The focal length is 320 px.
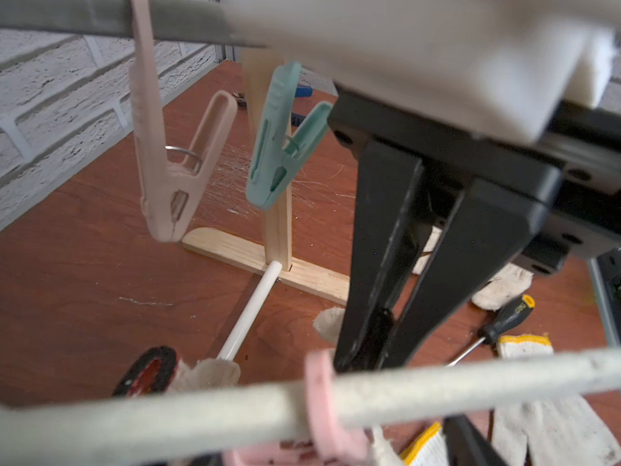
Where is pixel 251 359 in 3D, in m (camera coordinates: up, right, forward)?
(-0.115, -0.056, 0.316)

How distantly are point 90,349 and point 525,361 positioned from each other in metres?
0.361

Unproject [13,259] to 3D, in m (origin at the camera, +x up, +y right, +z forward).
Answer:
(-0.026, -0.306, 0.373)

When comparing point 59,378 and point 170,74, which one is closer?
point 59,378

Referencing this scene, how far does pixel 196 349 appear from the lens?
0.320m

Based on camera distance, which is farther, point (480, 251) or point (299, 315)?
point (299, 315)

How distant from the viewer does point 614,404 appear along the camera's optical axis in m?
0.302

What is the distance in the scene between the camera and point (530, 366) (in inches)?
2.50

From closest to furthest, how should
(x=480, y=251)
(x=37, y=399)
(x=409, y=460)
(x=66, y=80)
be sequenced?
(x=480, y=251) → (x=409, y=460) → (x=37, y=399) → (x=66, y=80)

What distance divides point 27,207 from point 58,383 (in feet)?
0.749

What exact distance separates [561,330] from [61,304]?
0.551m

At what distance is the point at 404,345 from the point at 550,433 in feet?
0.986

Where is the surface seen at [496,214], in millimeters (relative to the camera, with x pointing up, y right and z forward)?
(5, 56, 89)

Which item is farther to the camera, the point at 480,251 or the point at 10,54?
the point at 10,54

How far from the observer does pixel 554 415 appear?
28.5 centimetres

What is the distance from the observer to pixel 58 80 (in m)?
0.435

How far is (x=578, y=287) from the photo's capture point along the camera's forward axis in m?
0.390

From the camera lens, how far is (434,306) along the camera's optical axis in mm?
100

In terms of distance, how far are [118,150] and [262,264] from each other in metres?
0.280

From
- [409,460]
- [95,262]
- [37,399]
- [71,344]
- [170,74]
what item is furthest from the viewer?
[170,74]

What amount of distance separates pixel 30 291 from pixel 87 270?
1.89 inches

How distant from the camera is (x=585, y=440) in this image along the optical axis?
27.3cm

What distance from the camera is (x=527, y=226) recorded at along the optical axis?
0.276 feet
